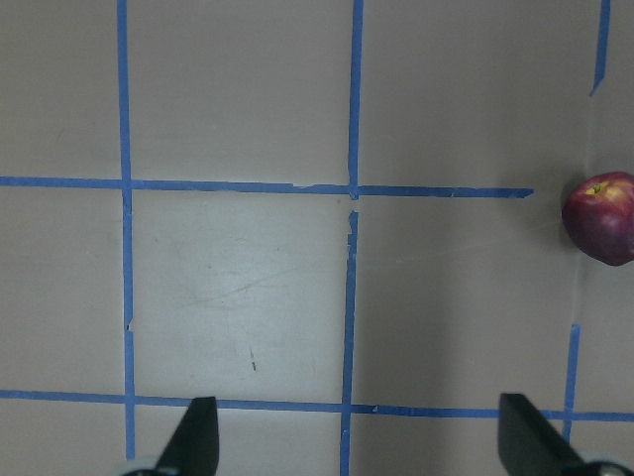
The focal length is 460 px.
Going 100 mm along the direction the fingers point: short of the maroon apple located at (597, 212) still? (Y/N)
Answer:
Y
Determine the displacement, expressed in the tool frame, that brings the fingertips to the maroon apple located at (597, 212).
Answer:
Move 23.6 cm to the right, 5.3 cm up and 26.1 cm forward.
